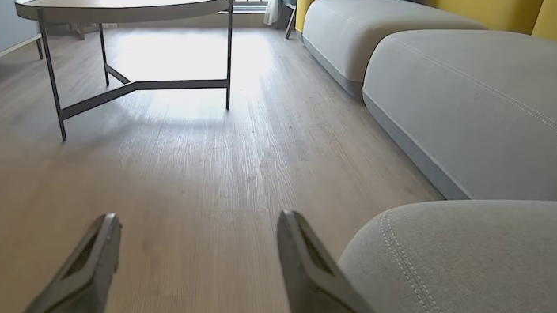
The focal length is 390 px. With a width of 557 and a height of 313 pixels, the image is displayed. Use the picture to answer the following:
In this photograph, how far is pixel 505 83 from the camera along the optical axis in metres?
0.950

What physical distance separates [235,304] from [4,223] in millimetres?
623

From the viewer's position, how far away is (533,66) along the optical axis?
1.035 meters

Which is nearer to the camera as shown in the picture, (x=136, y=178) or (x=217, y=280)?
(x=217, y=280)

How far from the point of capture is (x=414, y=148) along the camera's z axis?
3.967ft

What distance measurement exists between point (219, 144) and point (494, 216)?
986 mm

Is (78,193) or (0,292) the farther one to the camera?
(78,193)

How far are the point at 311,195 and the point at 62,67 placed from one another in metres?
1.742

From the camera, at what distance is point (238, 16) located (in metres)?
3.275

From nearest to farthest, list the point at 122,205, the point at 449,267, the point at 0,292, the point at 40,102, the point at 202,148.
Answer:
the point at 449,267 < the point at 0,292 < the point at 122,205 < the point at 202,148 < the point at 40,102

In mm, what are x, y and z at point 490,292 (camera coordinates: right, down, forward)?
(168, 111, 354)

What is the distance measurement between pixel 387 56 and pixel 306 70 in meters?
0.795

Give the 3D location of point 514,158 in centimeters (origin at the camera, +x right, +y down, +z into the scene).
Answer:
(43.6, 0.4, 83.6)

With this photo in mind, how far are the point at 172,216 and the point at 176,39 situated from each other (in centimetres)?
214.6

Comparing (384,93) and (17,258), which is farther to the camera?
(384,93)

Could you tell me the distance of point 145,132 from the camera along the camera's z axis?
138.1cm

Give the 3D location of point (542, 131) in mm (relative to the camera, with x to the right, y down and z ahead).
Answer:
(456, -44, 787)

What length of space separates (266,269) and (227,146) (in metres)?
0.575

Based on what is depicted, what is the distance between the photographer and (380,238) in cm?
44.9

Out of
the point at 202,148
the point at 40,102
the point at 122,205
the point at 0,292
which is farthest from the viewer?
the point at 40,102

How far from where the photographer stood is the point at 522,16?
159.7cm

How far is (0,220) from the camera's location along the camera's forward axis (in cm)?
87.4

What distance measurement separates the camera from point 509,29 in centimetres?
163.4
